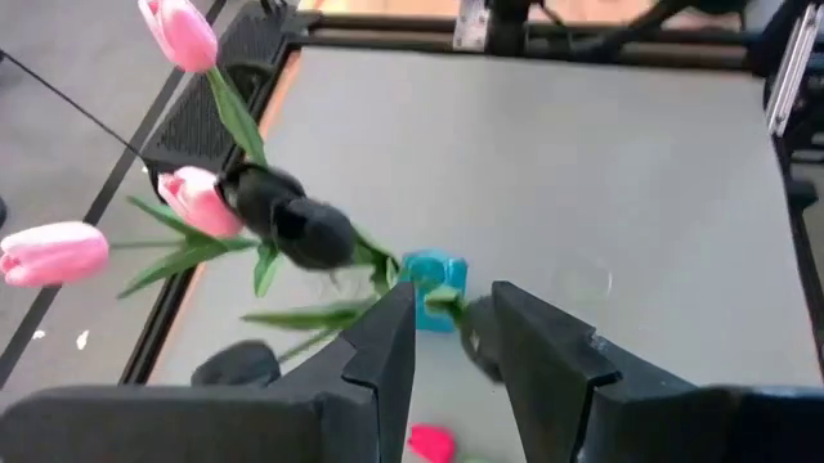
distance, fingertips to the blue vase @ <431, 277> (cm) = 27.0
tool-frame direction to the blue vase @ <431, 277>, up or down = down
